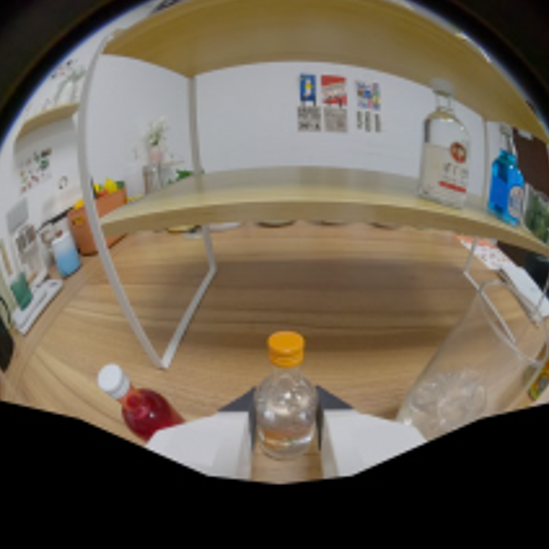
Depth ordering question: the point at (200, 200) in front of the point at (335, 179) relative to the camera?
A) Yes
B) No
A) Yes

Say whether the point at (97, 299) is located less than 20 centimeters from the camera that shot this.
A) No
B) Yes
A) No

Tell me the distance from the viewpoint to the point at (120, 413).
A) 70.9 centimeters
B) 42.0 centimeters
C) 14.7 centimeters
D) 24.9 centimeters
C) 14.7 centimeters

